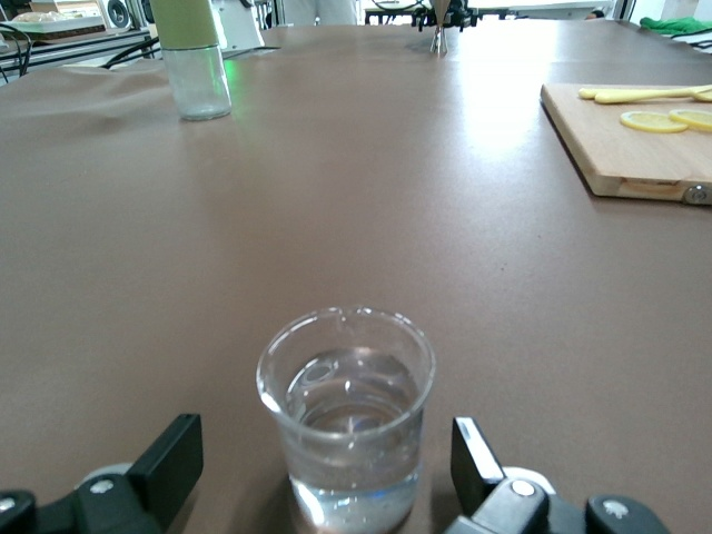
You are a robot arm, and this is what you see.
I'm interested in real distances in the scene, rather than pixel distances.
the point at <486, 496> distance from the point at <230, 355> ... 13.2 cm
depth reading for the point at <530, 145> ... 43.2 cm
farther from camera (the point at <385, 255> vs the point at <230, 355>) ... the point at <385, 255>
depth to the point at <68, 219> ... 33.0 cm
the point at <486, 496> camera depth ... 11.2 cm
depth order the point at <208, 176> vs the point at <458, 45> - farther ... the point at <458, 45>
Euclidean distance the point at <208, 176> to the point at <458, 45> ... 87.9 cm
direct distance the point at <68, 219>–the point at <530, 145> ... 41.9 cm
